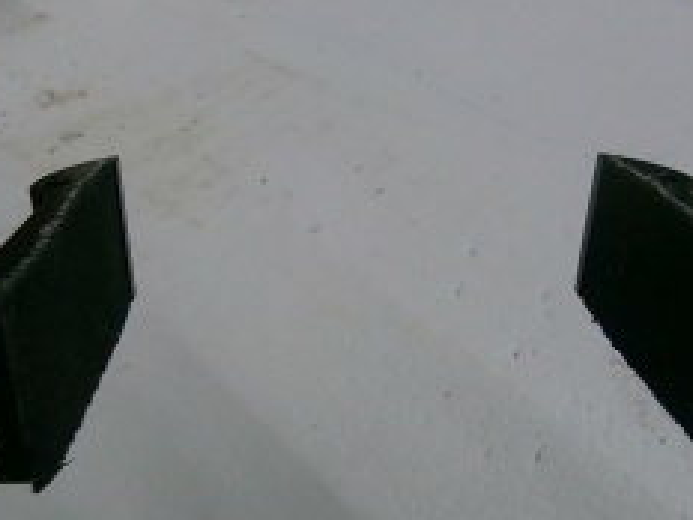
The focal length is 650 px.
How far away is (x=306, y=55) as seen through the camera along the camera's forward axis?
0.310 meters

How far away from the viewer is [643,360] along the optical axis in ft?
0.325

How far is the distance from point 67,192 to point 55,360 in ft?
0.085

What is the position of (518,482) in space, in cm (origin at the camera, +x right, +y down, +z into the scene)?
(4.5, 5.8, 17.6)

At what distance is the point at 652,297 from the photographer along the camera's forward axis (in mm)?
96

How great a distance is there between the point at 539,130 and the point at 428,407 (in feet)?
0.491

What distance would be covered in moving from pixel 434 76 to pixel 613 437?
183 mm

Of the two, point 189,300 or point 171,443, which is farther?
point 189,300

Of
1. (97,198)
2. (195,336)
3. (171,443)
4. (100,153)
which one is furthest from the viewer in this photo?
(100,153)

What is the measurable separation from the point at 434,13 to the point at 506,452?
9.83 inches

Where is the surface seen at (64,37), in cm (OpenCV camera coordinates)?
(-13.9, -10.9, 30.5)

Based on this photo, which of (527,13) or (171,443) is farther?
(527,13)

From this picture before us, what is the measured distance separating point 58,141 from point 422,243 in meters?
0.150

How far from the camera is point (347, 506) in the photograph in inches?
6.60

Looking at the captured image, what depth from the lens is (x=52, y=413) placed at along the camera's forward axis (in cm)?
8.0

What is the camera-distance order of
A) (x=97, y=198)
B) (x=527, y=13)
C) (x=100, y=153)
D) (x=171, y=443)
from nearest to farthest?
1. (x=97, y=198)
2. (x=171, y=443)
3. (x=100, y=153)
4. (x=527, y=13)

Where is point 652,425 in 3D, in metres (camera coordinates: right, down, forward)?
(0.086, 0.047, 0.191)

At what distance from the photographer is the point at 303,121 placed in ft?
0.899

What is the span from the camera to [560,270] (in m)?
0.229

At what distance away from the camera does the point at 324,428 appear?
0.181 metres

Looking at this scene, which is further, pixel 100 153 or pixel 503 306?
pixel 100 153

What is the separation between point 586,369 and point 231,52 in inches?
8.38

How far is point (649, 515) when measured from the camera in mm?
174
